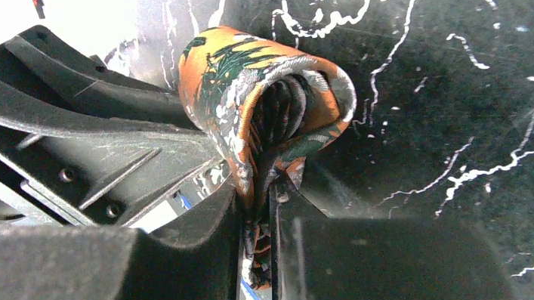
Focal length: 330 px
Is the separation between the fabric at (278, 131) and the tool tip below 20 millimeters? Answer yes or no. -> No
